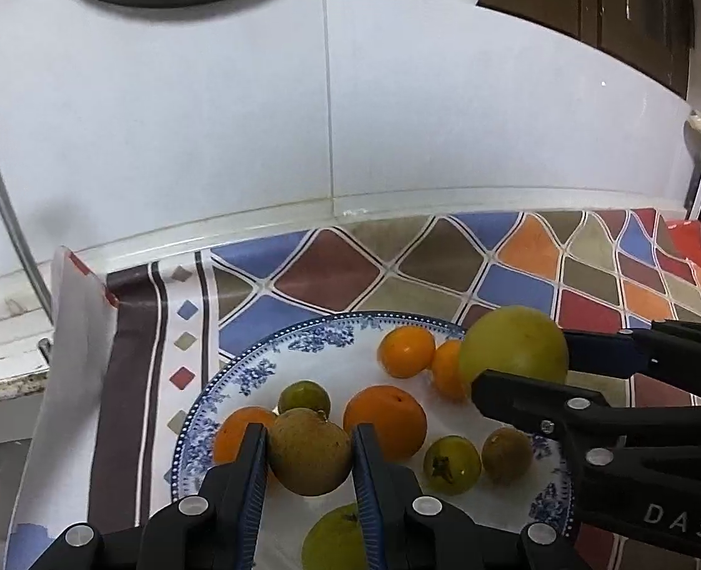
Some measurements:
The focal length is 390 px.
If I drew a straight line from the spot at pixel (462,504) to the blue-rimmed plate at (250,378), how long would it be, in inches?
About 5.6 in, straight-line.

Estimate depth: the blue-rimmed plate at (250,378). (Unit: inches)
It's 8.7 in away.

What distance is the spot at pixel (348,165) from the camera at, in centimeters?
That's 31.9 cm.

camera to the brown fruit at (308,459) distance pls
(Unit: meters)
Its depth is about 0.102 m.

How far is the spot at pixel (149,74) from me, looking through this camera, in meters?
About 0.221 m.

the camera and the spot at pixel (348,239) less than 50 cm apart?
Yes.

